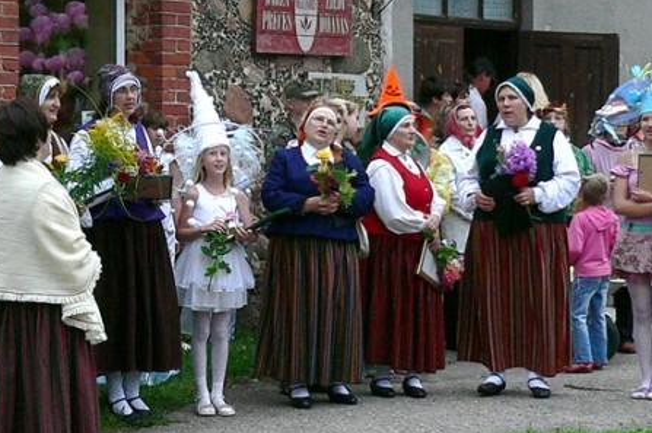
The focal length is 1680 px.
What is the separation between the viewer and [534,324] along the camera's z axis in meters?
9.90

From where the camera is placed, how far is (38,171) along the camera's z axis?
6.84 m

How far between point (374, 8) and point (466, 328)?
3.95 m

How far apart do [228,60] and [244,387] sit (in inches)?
110

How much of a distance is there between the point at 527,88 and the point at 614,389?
193 cm

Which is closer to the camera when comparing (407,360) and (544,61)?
(407,360)

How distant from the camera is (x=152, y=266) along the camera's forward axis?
9.03 m

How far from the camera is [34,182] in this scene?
6.79 meters

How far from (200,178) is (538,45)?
580 centimetres

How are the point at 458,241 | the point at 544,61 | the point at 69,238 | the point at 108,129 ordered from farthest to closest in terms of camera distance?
the point at 544,61 → the point at 458,241 → the point at 108,129 → the point at 69,238

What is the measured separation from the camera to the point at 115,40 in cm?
1190

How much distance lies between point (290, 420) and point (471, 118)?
3144 millimetres

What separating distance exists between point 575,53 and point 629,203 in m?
5.44

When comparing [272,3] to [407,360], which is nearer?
[407,360]

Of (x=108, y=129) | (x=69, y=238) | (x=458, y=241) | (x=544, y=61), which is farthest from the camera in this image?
(x=544, y=61)

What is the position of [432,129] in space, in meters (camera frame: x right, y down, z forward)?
(0.75, -0.61, 11.76)

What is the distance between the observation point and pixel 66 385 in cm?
681

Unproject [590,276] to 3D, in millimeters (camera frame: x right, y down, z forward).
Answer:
(1757, 398, 11180)

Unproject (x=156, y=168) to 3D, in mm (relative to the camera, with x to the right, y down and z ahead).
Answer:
(-890, -253, 8810)

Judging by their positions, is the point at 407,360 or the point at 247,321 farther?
the point at 247,321

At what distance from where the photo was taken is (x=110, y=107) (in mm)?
9253

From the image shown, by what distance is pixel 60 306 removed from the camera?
682 centimetres

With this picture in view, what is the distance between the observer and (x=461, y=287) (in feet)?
33.2
